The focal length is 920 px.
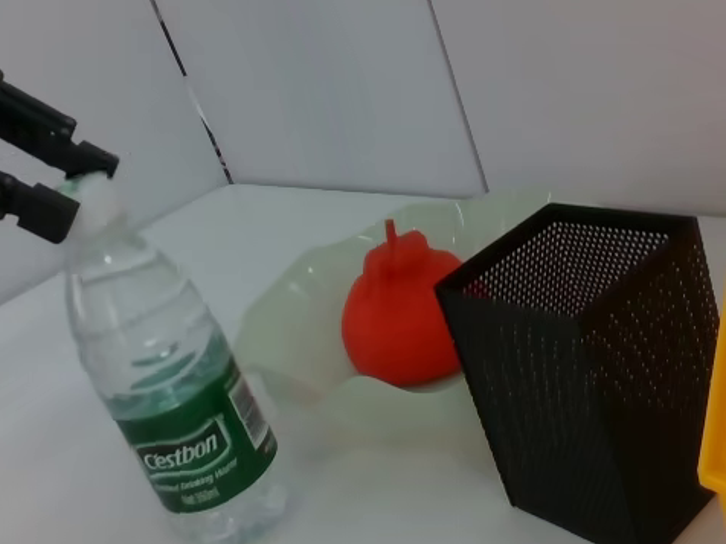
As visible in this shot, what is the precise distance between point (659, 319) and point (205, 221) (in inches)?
26.06

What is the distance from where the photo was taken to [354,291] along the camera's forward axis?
51.5 centimetres

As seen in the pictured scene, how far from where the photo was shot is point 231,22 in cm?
86.3

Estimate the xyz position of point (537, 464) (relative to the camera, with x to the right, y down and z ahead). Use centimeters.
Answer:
(6.8, 7.5, 36.0)

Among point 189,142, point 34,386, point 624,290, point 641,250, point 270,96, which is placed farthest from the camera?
point 189,142

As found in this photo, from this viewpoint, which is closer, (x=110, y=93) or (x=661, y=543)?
(x=661, y=543)

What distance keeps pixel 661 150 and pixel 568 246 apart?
0.230 meters

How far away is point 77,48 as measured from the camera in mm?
912

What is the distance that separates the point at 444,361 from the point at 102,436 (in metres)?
0.226

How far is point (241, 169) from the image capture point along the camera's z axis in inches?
39.28

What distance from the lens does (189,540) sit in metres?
0.436

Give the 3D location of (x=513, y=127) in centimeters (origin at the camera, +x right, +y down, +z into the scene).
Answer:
(10.8, -10.4, 66.0)

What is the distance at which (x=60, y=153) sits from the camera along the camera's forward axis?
389 millimetres

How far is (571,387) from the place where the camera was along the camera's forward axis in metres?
0.317

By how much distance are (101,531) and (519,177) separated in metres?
0.378

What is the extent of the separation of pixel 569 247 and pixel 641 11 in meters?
0.223

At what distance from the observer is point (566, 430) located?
0.333m

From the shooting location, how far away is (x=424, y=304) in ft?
1.600

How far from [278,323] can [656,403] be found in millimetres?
256

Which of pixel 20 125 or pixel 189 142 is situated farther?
pixel 189 142

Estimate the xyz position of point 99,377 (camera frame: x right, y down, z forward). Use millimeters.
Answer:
(-111, 45, 397)

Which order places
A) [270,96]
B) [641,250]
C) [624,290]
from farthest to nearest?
[270,96], [641,250], [624,290]
